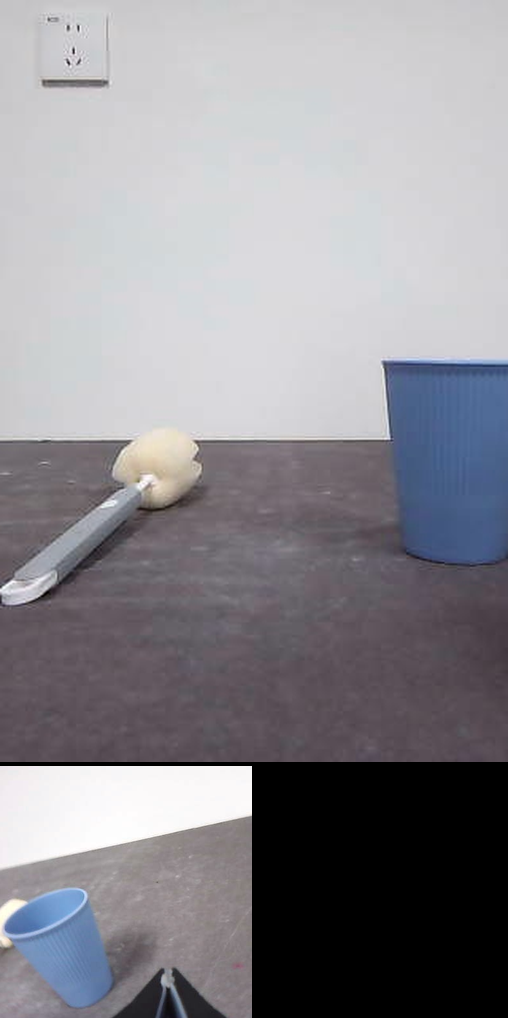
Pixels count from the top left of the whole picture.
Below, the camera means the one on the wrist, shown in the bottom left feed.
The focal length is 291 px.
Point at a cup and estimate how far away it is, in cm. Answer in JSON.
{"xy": [63, 946], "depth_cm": 26.1}
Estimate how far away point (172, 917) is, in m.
0.406
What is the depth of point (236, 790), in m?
0.666
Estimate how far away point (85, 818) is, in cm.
73.8
